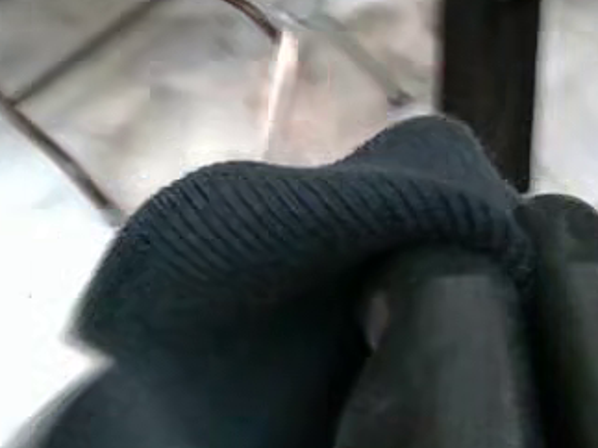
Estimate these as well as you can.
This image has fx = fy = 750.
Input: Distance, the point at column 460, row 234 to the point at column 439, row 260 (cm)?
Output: approx. 0.3cm
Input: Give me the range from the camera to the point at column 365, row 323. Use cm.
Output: approx. 7.6cm
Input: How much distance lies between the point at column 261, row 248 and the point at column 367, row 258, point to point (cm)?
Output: approx. 1.1cm
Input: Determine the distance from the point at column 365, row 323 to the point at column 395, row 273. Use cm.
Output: approx. 0.7cm
